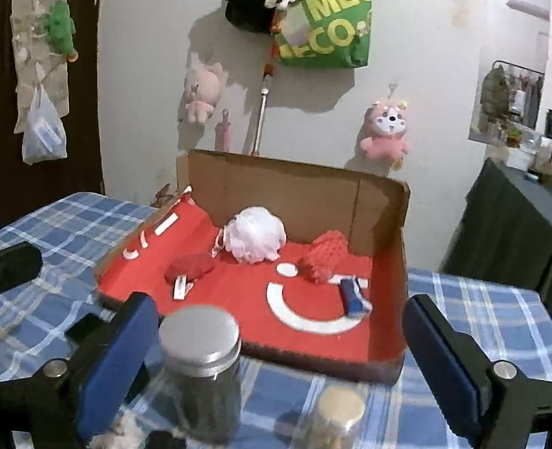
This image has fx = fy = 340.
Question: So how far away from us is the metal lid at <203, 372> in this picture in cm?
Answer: 20.3cm

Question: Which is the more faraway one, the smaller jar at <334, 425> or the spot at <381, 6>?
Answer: The spot at <381, 6>

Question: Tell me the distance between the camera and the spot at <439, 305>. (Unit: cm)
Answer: 44.3cm

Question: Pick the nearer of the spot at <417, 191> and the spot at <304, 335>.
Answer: The spot at <304, 335>

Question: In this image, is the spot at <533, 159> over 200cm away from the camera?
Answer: No

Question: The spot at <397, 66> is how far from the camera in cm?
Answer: 111.2cm

